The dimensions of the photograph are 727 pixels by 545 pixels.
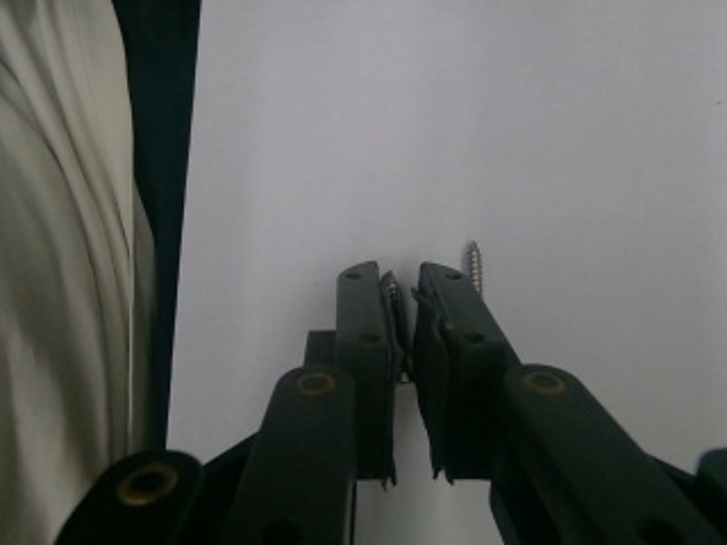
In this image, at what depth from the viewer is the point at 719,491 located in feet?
0.168

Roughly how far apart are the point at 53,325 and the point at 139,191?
0.202ft

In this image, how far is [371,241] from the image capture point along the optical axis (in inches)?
4.39

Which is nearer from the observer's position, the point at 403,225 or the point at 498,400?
the point at 498,400

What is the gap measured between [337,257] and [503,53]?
60 mm

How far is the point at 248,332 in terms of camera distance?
0.364ft

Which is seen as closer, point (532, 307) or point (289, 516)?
point (289, 516)

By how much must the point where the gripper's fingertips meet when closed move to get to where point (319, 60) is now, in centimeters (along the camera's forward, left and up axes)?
(0.1, 1.7, 5.6)

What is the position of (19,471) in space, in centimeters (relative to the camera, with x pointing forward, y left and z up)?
(14.1, 10.0, -5.8)

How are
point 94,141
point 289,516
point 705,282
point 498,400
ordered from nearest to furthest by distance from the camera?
point 289,516, point 498,400, point 705,282, point 94,141

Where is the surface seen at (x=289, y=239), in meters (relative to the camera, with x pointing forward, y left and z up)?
(0.112, 0.017, 0.007)

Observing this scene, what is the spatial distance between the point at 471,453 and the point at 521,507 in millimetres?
14

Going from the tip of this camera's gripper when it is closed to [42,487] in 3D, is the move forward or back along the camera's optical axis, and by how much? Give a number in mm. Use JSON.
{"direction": "forward", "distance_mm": 33}

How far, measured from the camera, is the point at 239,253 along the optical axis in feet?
0.368

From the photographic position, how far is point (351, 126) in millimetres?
113

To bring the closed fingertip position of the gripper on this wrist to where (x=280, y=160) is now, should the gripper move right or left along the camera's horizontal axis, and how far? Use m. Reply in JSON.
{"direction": "left", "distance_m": 0.026}

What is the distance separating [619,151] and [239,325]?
0.309ft

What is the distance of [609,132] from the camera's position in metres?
0.112

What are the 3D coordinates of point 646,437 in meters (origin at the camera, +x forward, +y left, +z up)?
(0.109, -0.062, -0.036)

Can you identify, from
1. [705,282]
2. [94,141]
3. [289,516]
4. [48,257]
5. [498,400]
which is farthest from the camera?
[94,141]

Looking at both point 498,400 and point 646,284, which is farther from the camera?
point 646,284

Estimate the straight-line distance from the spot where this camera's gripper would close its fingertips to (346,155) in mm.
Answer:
35

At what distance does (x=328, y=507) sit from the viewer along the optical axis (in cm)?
4.7

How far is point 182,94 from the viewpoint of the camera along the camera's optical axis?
186 mm

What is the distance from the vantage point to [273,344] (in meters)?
0.111

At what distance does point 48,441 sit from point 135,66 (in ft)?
0.451

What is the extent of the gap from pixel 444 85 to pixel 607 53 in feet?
0.124
